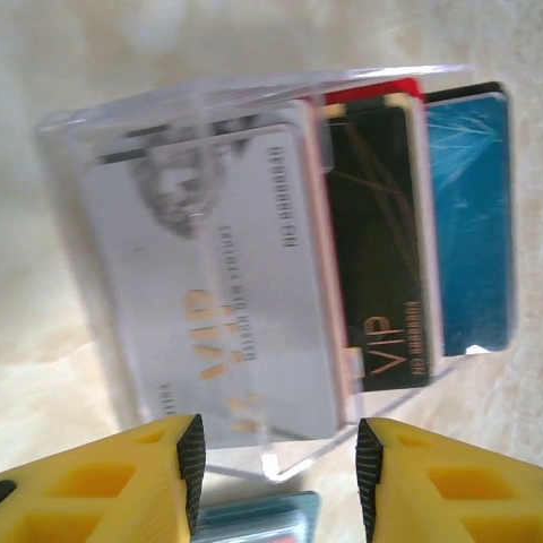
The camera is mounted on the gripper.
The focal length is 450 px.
Horizontally, the black card near (371, 178) is offset from the gripper to the right.
To line up on the black card near (371, 178), the camera view shows the gripper should go up.
